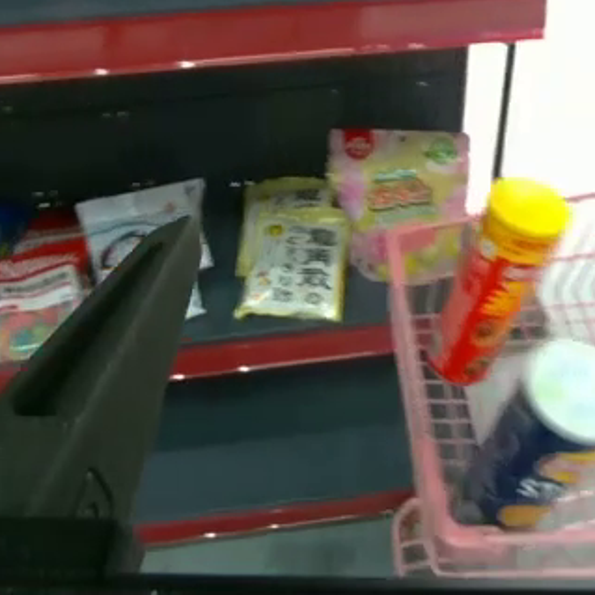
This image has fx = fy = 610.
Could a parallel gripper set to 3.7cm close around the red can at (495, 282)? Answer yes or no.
no

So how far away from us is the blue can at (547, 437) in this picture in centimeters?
33.3cm

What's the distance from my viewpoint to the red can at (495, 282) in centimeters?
48.7cm

